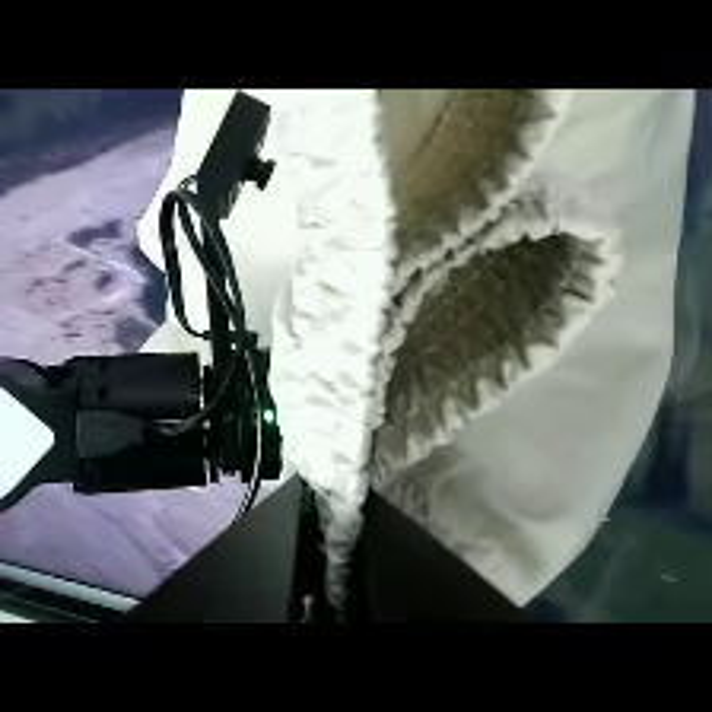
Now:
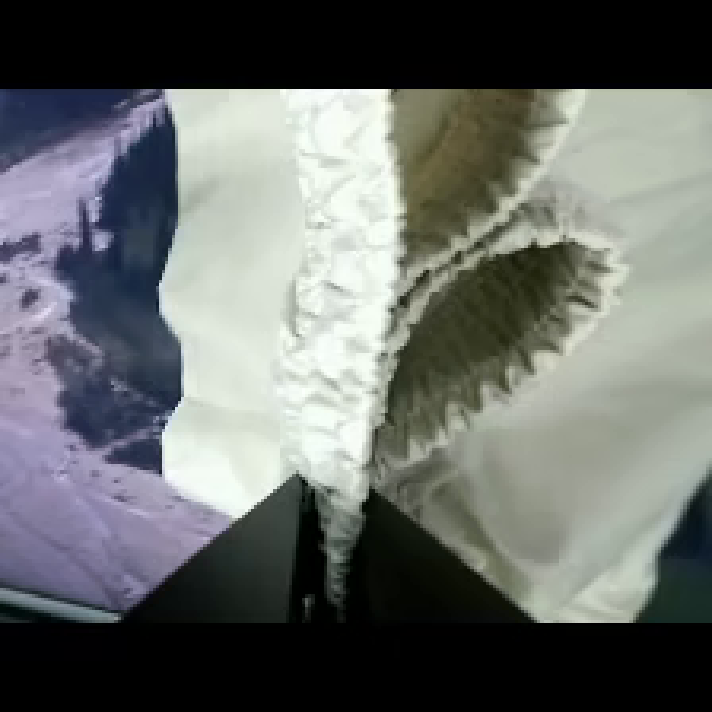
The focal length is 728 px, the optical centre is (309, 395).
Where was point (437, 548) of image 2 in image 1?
on the gripper
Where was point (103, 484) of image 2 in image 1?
hidden
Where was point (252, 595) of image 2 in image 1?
on the gripper
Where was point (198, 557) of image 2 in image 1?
on the gripper
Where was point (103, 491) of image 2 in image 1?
hidden
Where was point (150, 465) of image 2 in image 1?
hidden
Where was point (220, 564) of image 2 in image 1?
on the gripper
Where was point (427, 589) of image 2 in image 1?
on the gripper
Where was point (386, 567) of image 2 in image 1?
on the gripper
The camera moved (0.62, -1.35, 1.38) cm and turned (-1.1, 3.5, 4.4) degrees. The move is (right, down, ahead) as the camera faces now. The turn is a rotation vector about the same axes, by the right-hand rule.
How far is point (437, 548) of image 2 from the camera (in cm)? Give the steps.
Same point in image 1: it moves with the camera, so can't triangulate
Estimated depth ≈ 12.2 cm
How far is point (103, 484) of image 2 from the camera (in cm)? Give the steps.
Same point in image 1: hidden, so can't triangulate
Estimated depth ≈ 50.6 cm
